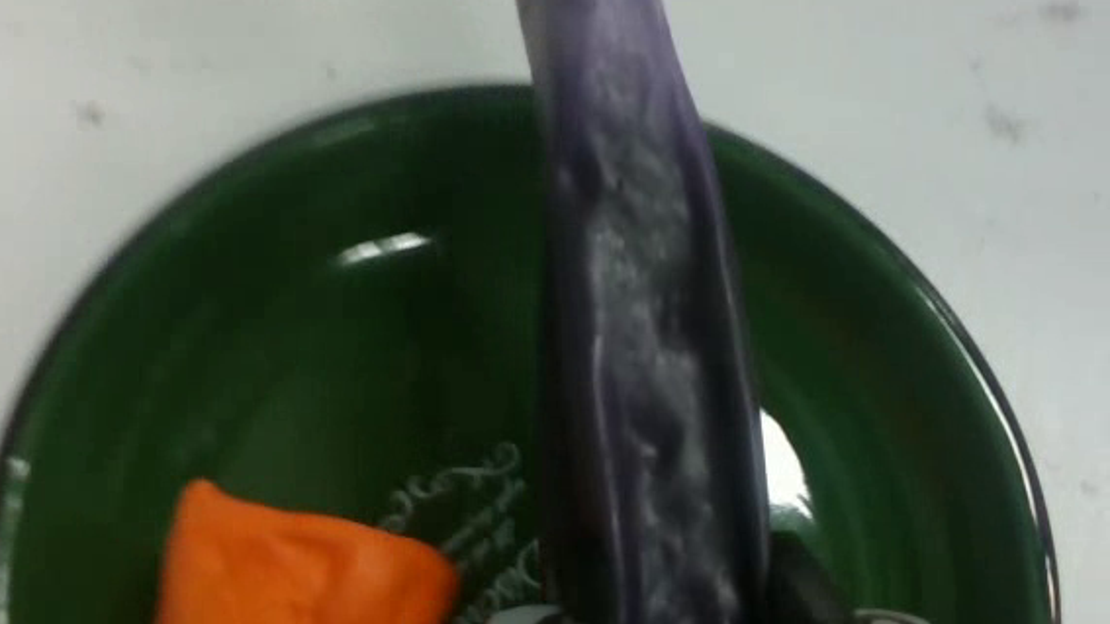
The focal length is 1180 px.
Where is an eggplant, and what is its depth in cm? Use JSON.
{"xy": [641, 401], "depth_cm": 16.5}
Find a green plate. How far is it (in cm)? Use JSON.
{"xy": [153, 441], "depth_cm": 27.1}
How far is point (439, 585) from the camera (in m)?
0.224
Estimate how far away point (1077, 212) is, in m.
0.307
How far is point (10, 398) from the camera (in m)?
0.284
